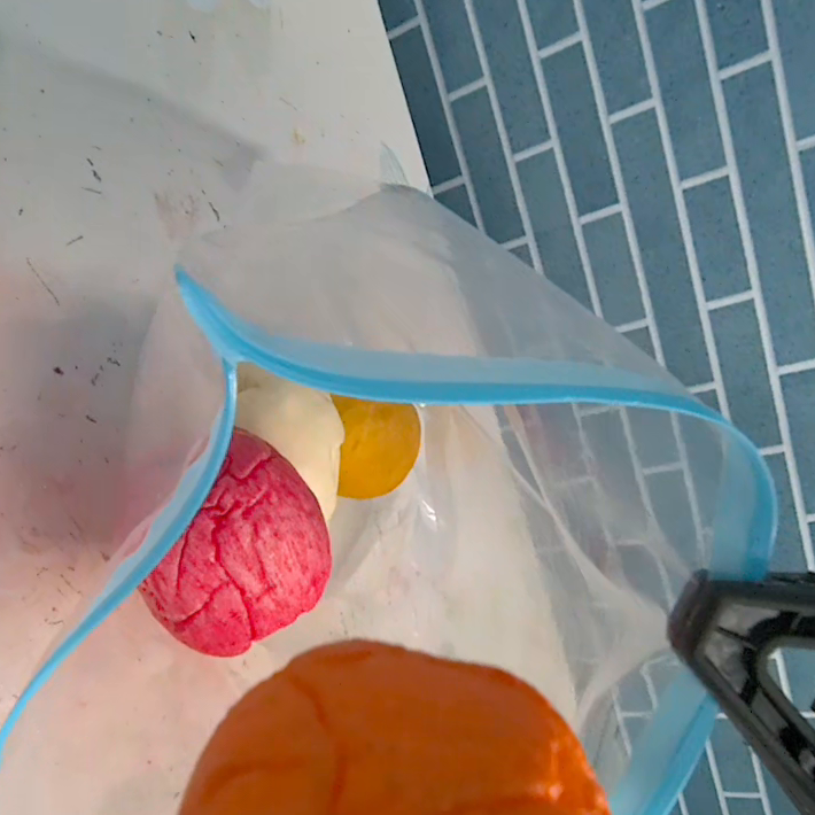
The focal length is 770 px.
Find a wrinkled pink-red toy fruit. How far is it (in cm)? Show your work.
Location: (241, 576)
Edges: (197, 648), (300, 476)
Size in the image = sqrt((300 - 197)**2 + (648 - 476)**2) = 200 px
Physical size ~ 6.1 cm
Distance = focal length * physical size / size in the image = 770 * 6.1 / 200 = 23.5 cm
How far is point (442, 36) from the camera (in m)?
0.65
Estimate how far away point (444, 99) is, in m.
0.67
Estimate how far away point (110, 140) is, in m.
0.33
